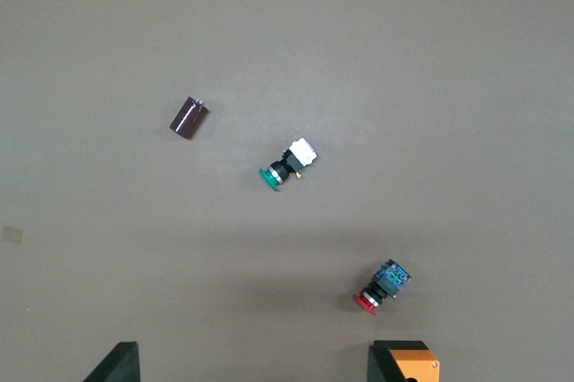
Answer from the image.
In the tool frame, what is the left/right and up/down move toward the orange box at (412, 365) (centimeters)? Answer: 19.1 cm to the right and 19.2 cm down
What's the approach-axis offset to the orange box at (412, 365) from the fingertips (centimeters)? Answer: approximately 34.4 cm
